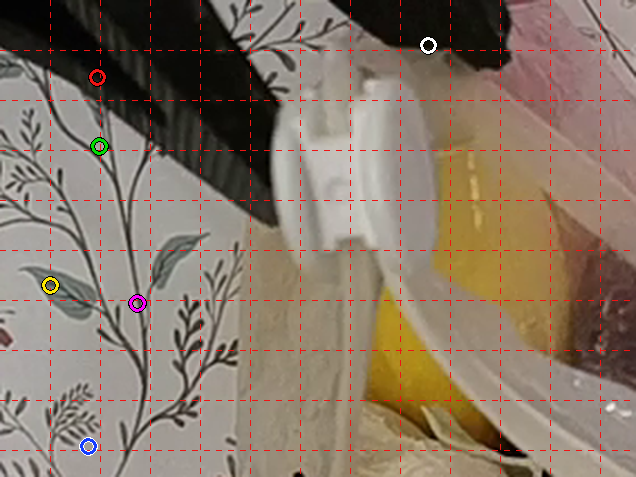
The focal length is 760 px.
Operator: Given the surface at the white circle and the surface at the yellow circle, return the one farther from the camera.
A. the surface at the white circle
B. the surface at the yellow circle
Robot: B
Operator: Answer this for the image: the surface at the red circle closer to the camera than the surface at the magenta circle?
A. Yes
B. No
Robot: A
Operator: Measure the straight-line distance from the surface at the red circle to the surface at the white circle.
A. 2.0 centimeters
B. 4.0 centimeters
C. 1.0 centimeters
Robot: B
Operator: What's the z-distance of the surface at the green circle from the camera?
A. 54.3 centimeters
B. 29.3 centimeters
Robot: B
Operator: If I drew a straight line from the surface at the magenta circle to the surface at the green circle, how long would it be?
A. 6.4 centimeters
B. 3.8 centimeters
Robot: A
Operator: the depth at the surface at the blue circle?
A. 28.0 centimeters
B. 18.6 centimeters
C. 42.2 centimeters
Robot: A
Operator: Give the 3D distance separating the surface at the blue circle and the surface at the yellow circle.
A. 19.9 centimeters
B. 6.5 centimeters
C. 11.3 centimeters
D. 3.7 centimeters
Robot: B
